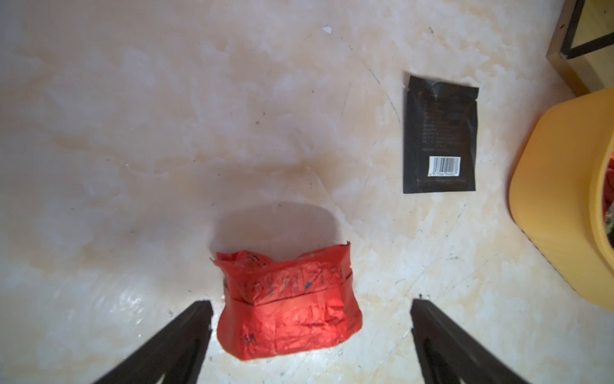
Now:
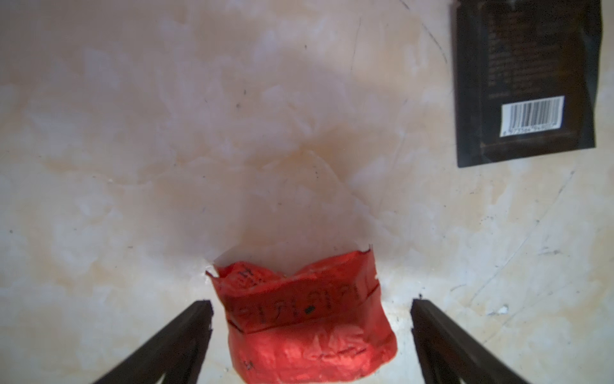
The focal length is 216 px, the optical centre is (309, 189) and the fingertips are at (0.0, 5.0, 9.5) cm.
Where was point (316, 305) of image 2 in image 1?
[313, 281]
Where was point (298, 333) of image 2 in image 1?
[297, 305]
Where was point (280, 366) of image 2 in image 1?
[278, 336]
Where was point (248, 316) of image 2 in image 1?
[259, 289]
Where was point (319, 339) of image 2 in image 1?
[312, 310]
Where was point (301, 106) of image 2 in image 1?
[305, 132]
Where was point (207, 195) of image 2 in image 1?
[220, 190]
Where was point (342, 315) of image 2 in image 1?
[331, 290]
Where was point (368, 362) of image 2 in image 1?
[345, 330]
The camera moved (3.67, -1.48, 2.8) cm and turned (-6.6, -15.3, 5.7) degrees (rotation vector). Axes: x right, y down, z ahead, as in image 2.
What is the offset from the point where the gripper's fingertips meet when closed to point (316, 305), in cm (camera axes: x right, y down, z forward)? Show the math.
Match in image 1: (313, 281)
Lens distortion: small
Corrected for the turn = (313, 281) rotated by (6.6, 15.3, -5.7) degrees = (379, 253)
Disparity in x = 379 - 316 = 63 px
Pixels from centre = 379 - 309 = 70 px
Depth = (focal length * move right - pixels from centre * move ahead) / disparity = (216 * 3.67 - 70 * 2.8) / 63 = (792.72 - 196) / 63 = 596.72 / 63 = 9.5 cm
Right of the camera ≈ 0.3 cm
Down from the camera ≈ 4.8 cm
From the fingertips = (right, down, depth) - fingertips = (0.3, 4.8, 9.5) - (0.0, 5.0, 9.5) = (0.3, -0.2, 0.0) cm
Between the fingers? yes
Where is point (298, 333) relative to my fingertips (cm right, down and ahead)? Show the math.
Match in image 1: (297, 305)
Lens distortion: small
Corrected for the turn = (297, 305) rotated by (6.6, 15.3, -5.7) degrees = (365, 275)
Disparity in x = 365 - 298 = 67 px
Pixels from centre = 365 - 309 = 56 px
Depth = (focal length * move right - pixels from centre * move ahead) / disparity = (216 * 3.67 - 56 * 2.8) / 67 = (792.72 - 156.8) / 67 = 635.92 / 67 = 9.5 cm
Right of the camera ≈ -0.5 cm
Down from the camera ≈ 5.9 cm
From the fingertips = (right, down, depth) - fingertips = (-0.5, 5.9, 9.5) - (0.0, 5.0, 9.5) = (-0.5, 0.9, 0.0) cm
Between the fingers? yes
